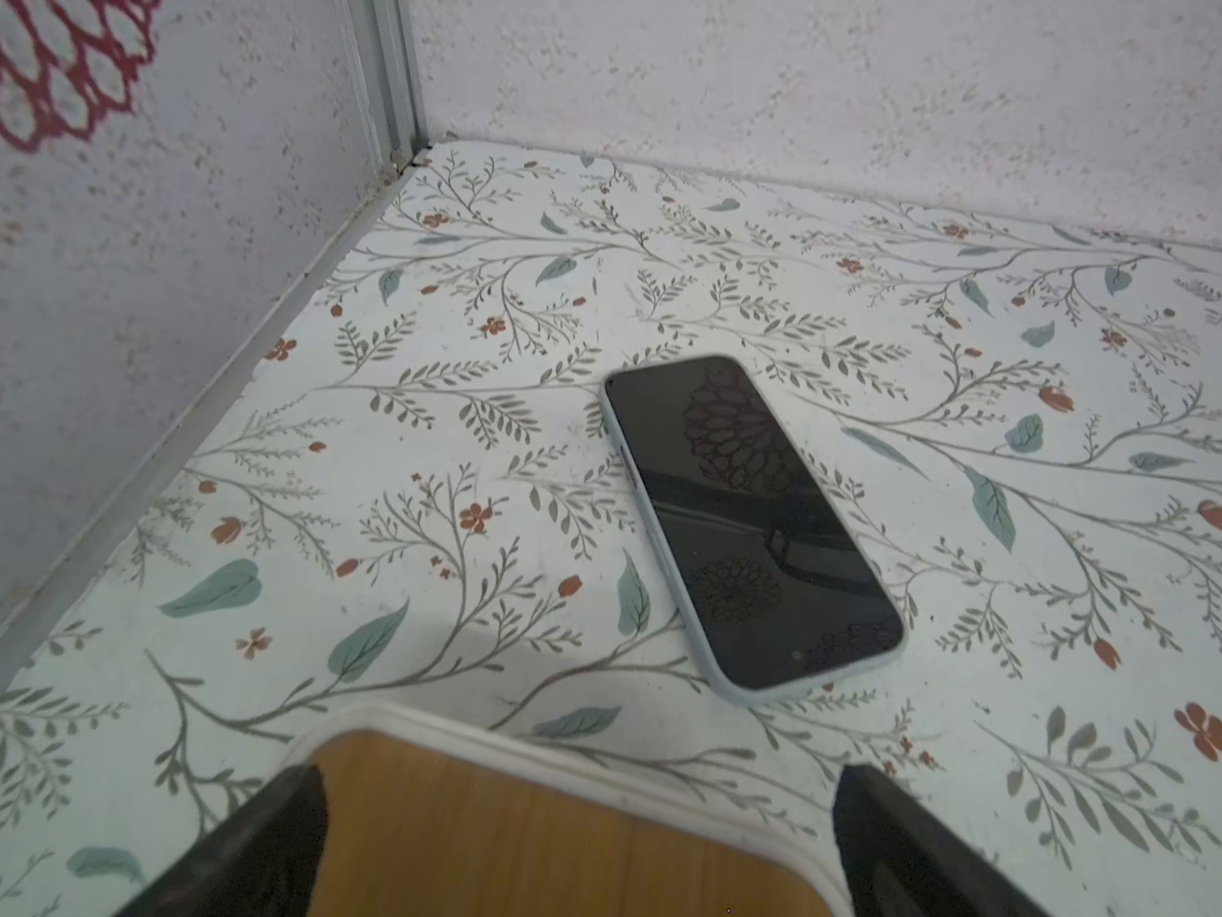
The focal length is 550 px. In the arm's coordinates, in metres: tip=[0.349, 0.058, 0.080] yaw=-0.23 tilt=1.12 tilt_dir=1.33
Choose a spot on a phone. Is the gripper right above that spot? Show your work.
Phone: at (785, 604)
Spot straight below the gripper: (587, 808)
Error right in the picture ≈ 0.068 m
Error up in the picture ≈ 0.064 m
Picture right, in the arm's axes = (cos(yaw), sin(yaw)) = (cos(-0.23), sin(-0.23)) = (0.974, -0.228)
Picture up, in the arm's axes = (-sin(yaw), cos(yaw)) = (0.228, 0.974)
Move = error right × picture right + error up × picture up = 0.068 × (0.974, -0.228) + 0.064 × (0.228, 0.974) = (0.081, 0.047) m
Target = tip + move = (0.349, 0.058) + (0.081, 0.047) = (0.430, 0.105) m
Distance to move = √(0.081² + 0.047²) = 0.094 m
Lined up (within 0.02 m)? 0.094 ≥ 0.02, so no
